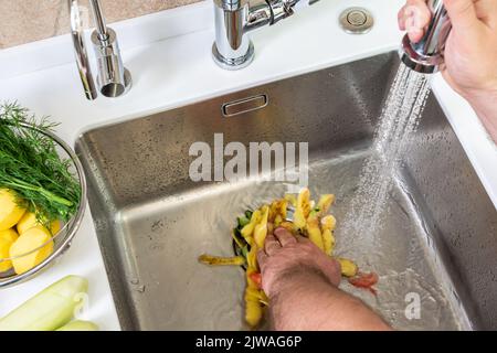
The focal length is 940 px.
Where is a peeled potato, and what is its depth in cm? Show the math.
Location: (29, 246)
Endpoints: (14, 270), (46, 230)
Apparent size = sqrt((46 - 14)^2 + (270 - 230)^2) = 51 px
Actual size ≈ 6.5 cm
Distance = focal length * actual size / apparent size = 940 * 6.5 / 51 = 119.8 cm
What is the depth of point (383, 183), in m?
1.528
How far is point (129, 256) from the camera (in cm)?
144.9
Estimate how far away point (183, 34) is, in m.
1.420
